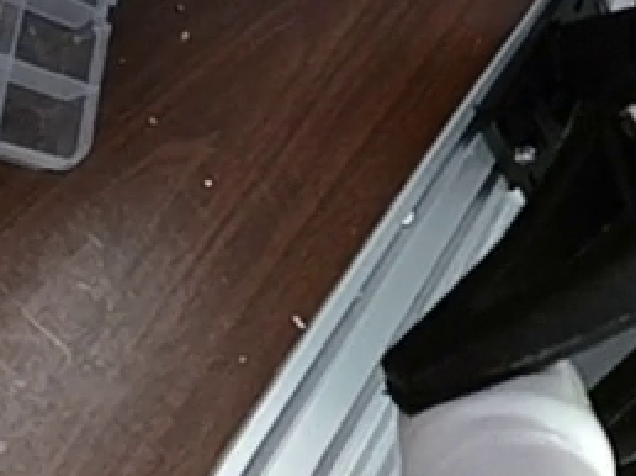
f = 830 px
depth of the surface at (287,136) - 0.34 m
measured depth of the surface at (16,201) - 0.25 m
the surface at (146,154) rearward offset from the surface at (592,311) - 0.18 m
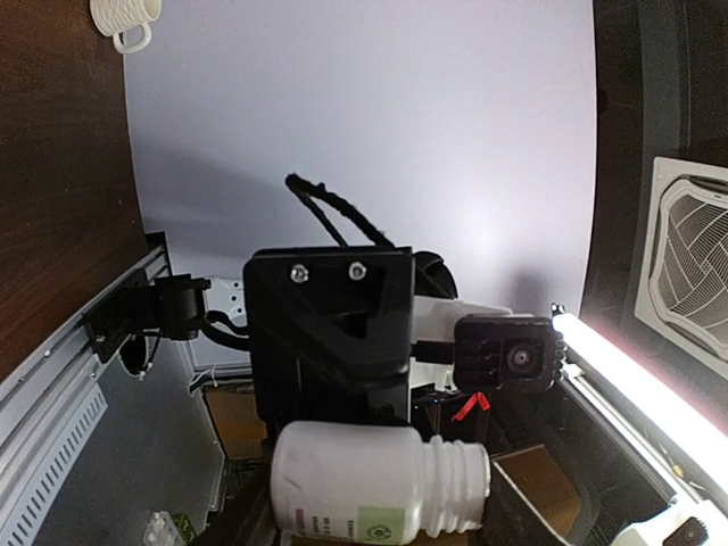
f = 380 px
depth of the surface at (130,220) - 0.53 m
measured depth of the surface at (112,24) - 0.38 m
the surface at (497,230) rearward offset from the surface at (154,36) - 0.24 m
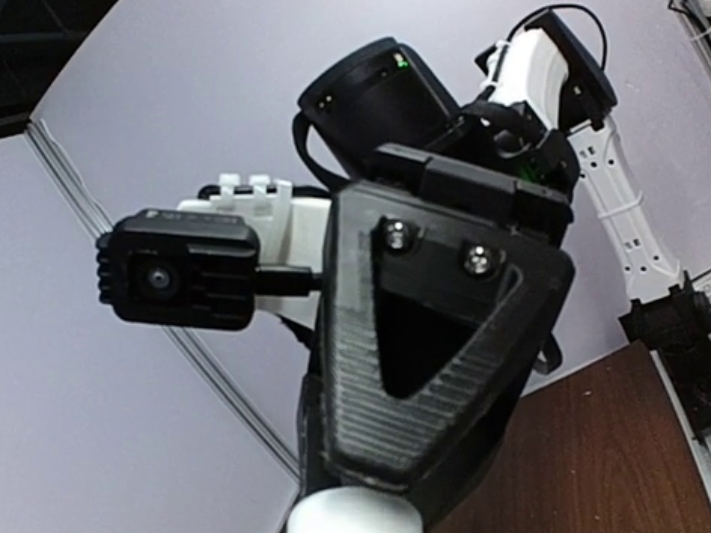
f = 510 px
depth of the surface at (708,434) - 0.44 m
measured depth of the surface at (524,339) - 0.10 m
